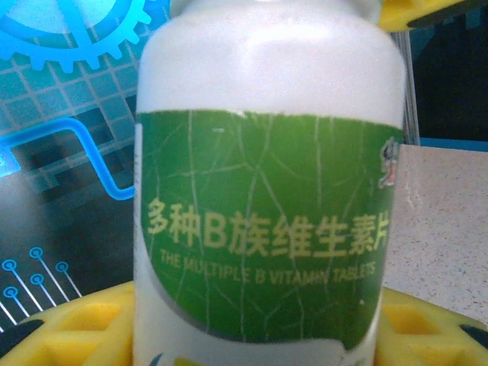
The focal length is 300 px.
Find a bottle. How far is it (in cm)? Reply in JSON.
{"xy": [270, 101], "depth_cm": 4.3}
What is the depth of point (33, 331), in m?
0.057
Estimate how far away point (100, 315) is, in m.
0.068
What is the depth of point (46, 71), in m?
0.413
